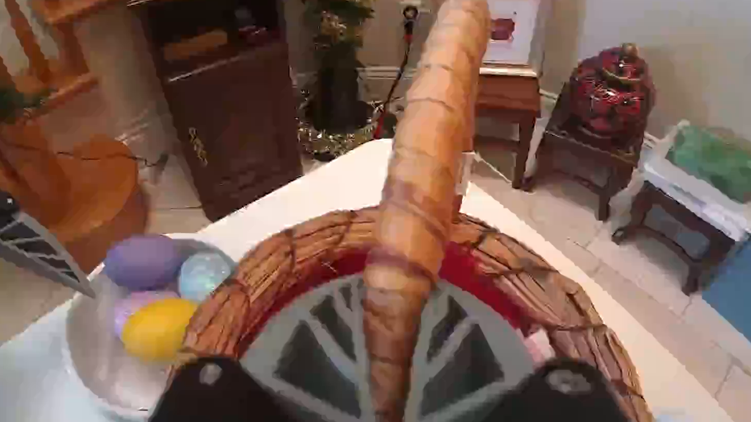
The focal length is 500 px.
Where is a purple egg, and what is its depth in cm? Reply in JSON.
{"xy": [145, 261], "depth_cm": 34.6}
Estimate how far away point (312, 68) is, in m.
1.493
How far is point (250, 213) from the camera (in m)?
0.465
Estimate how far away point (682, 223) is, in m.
1.178
